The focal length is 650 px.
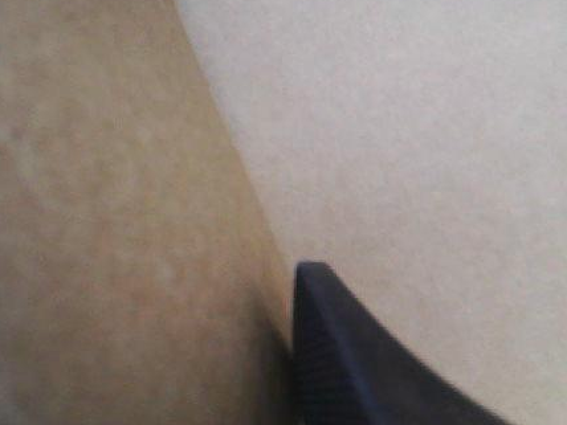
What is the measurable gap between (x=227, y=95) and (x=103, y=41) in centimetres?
7.0

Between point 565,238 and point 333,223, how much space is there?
0.174 ft

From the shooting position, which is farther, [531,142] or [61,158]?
[531,142]

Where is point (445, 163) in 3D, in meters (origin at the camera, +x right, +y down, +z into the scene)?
(0.038, -0.012, 0.158)

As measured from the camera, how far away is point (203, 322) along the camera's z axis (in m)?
0.089

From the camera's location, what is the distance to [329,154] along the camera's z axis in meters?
0.158

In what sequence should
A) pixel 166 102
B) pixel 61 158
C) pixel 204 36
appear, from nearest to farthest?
1. pixel 61 158
2. pixel 166 102
3. pixel 204 36

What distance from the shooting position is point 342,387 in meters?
0.088

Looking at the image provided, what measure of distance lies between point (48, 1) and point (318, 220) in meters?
0.100

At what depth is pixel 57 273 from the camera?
2.25 inches

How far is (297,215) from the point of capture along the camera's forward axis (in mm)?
162

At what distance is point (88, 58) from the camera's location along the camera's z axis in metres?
0.078

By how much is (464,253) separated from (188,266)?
0.092 m

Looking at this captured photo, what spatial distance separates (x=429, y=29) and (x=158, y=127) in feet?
0.266

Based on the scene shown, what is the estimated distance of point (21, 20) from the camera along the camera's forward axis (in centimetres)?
6.4

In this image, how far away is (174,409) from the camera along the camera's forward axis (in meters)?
0.072

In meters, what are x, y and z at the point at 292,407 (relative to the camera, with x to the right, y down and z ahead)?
(0.001, 0.034, 0.122)

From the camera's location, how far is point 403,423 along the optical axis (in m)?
0.074

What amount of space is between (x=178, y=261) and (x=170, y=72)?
45 mm

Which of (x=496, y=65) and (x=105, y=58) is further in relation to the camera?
(x=496, y=65)

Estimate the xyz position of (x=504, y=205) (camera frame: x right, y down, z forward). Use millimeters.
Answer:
(51, -2, 160)

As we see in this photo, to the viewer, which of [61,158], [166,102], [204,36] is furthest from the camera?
[204,36]
